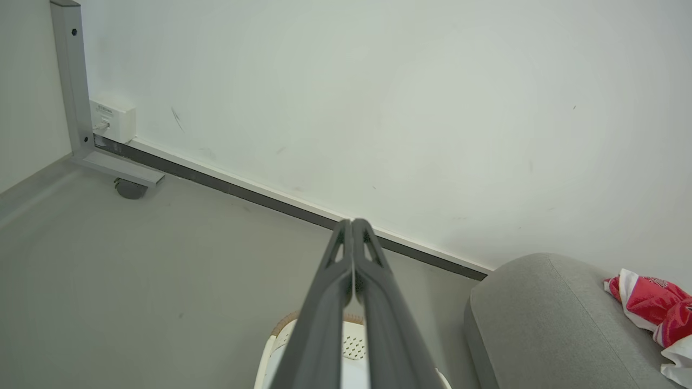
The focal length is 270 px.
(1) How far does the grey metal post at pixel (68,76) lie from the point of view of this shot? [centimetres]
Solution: 45.7 centimetres, roughly.
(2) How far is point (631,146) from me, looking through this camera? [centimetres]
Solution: About 64.3 centimetres from the camera.
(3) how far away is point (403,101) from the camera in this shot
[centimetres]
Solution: Around 60.9 centimetres.
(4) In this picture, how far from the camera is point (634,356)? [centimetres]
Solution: Somewhere near 38.7 centimetres.
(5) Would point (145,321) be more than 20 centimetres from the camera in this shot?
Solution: yep
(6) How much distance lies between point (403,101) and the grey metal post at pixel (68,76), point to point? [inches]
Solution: About 26.3 inches, straight-line.
